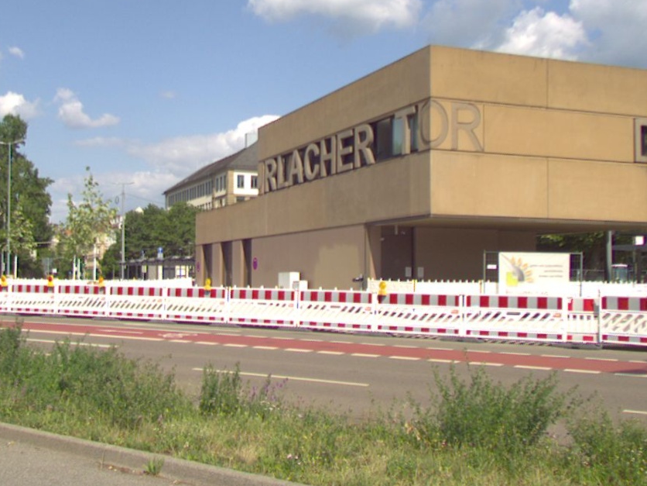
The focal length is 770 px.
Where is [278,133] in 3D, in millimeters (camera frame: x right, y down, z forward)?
(-1882, -4322, 31701)

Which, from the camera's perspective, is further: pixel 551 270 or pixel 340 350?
pixel 551 270

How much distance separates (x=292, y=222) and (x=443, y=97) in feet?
31.6

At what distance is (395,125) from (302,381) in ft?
48.4

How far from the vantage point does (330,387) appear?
10441 millimetres

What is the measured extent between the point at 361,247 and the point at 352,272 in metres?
0.95

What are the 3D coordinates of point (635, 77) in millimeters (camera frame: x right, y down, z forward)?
(9479, -4953, 25744)

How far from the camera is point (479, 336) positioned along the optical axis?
1775 cm

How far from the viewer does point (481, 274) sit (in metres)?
27.3

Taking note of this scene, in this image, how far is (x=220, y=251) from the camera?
3818 cm

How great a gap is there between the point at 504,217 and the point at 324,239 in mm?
6907

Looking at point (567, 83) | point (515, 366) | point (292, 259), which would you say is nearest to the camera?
point (515, 366)

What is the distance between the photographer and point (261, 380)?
10882 mm

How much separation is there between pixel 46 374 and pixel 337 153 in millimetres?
19568

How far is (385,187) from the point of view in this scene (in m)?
24.3

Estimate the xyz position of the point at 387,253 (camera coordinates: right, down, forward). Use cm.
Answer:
(201, 32, 2584)

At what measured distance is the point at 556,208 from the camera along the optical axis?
79.2ft

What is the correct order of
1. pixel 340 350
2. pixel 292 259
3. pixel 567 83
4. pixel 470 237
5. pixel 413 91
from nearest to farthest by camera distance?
pixel 340 350 → pixel 413 91 → pixel 567 83 → pixel 470 237 → pixel 292 259

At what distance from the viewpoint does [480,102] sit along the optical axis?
23.1 metres

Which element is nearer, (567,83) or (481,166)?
(481,166)

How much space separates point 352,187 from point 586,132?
710 centimetres

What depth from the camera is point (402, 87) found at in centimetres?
2346

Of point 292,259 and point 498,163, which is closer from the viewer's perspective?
point 498,163
